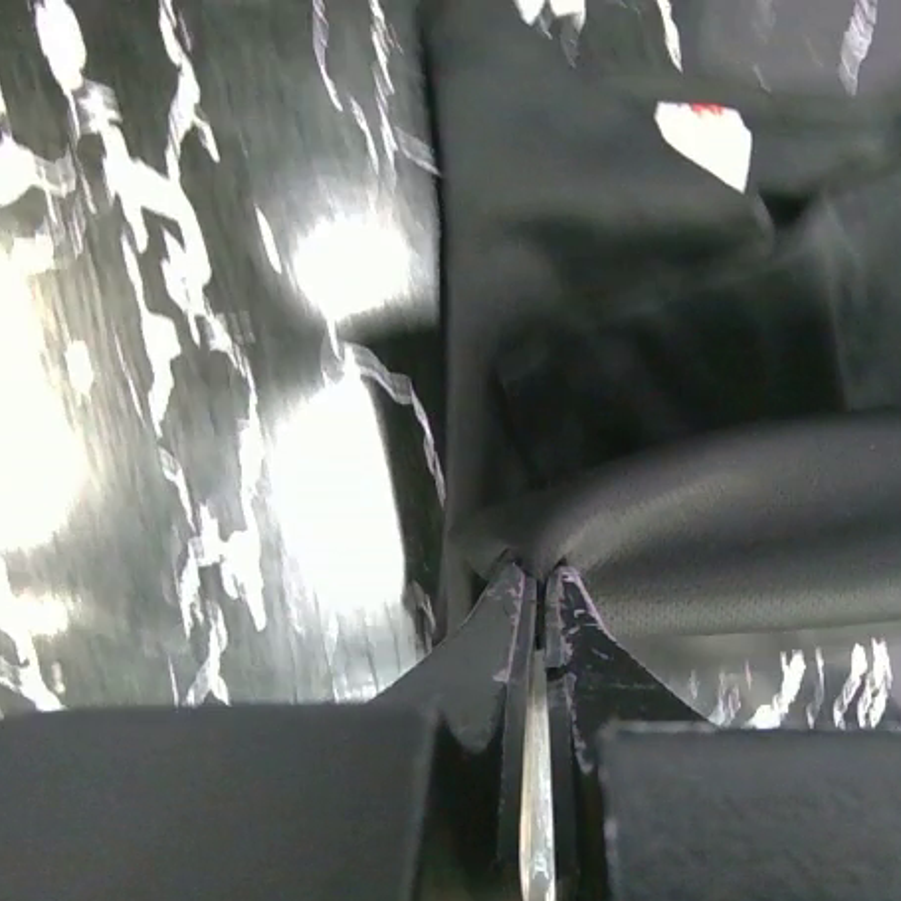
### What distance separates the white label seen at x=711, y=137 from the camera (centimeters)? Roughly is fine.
24 centimeters

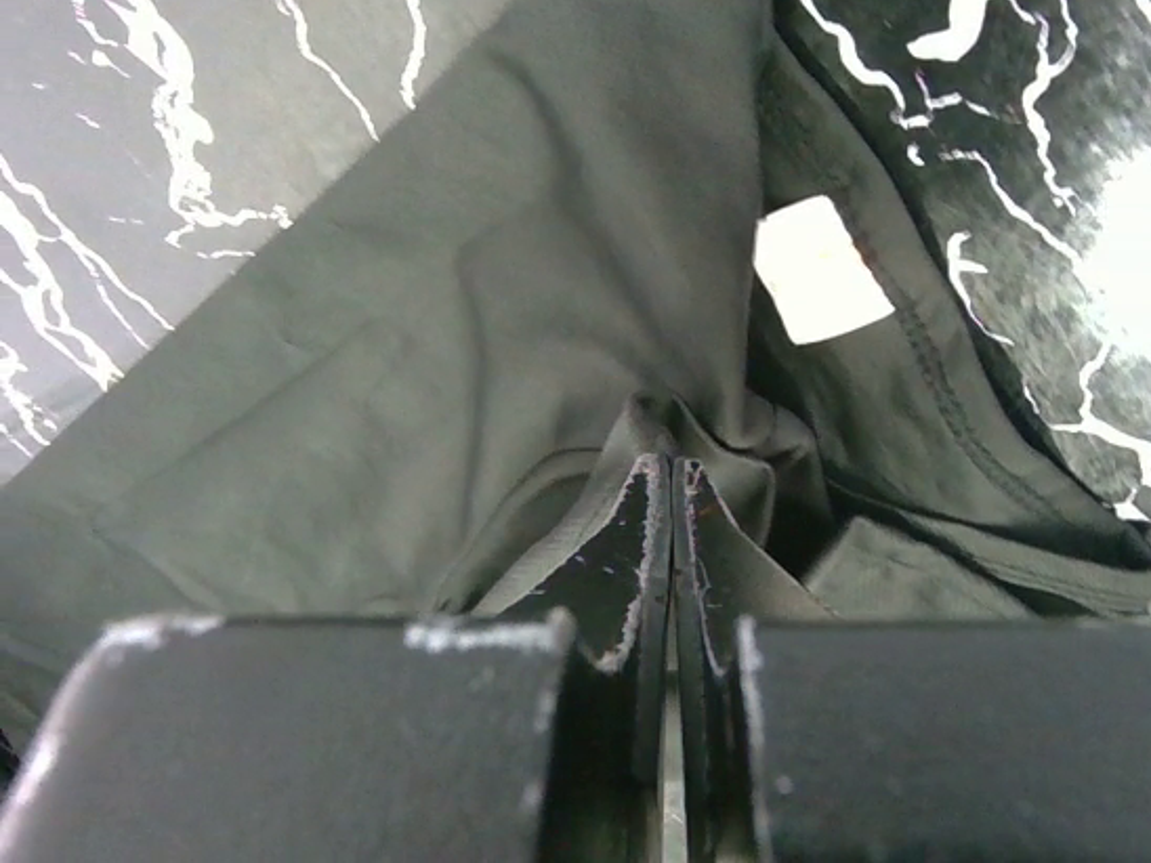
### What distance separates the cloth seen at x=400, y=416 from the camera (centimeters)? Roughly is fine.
25 centimeters

